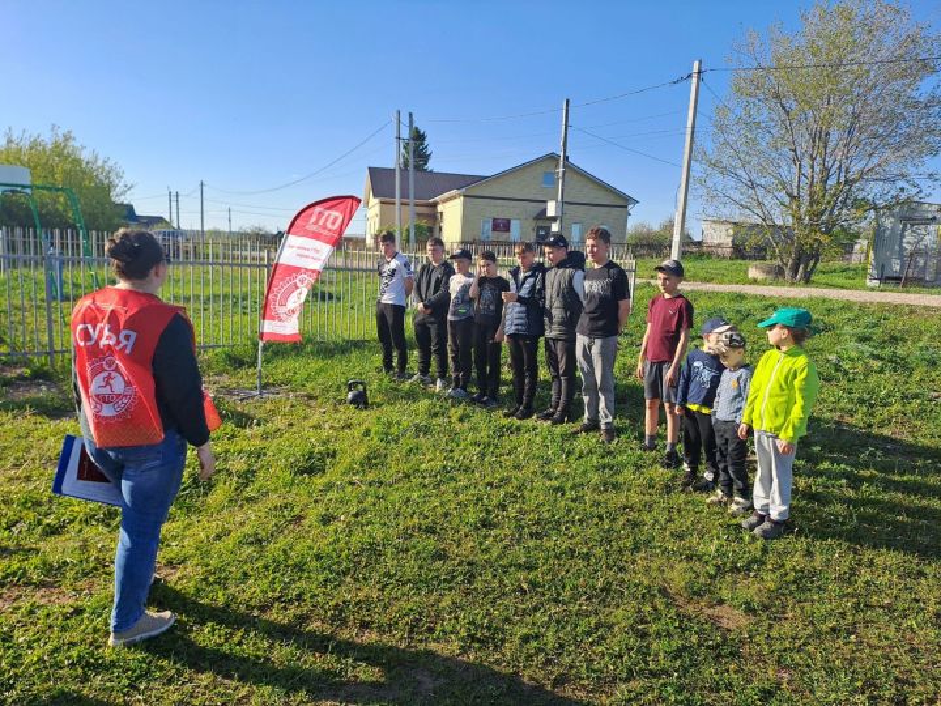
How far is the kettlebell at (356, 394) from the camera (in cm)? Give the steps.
Edge pixels: (357, 379), (357, 408)
True size ~ 35.0 cm
Size in pixels = 408 - 379 = 29 px
Focal length ~ 590 px
Distance from the camera = focal length * true size / size in pixels = 590 * 35.0 / 29 = 712.1 cm
